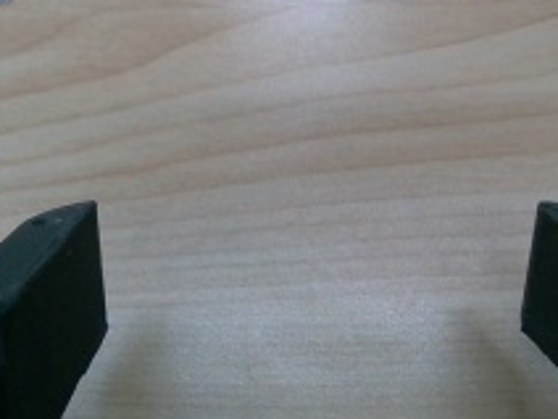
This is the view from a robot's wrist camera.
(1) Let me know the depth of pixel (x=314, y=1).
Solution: Somewhere near 157 millimeters.
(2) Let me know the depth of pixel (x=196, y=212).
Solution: Somewhere near 125 millimeters.
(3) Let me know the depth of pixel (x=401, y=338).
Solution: Somewhere near 111 millimeters.
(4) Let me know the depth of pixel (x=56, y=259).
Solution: Somewhere near 76 millimeters.
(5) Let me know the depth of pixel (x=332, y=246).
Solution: Somewhere near 121 millimeters.
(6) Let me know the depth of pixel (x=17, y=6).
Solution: Somewhere near 156 millimeters.
